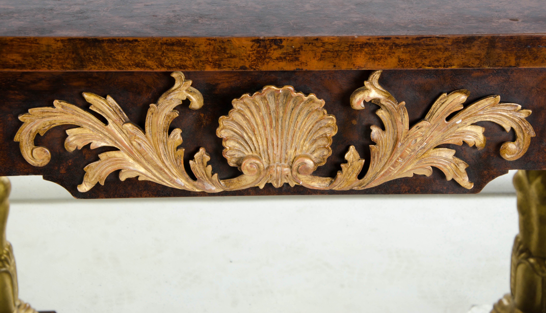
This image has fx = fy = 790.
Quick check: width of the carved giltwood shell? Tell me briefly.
About 14.9cm.
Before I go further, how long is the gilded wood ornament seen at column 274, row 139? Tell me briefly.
Maybe 64.4cm.
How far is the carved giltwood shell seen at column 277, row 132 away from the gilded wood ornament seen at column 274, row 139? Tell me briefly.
It's about 1.1cm.
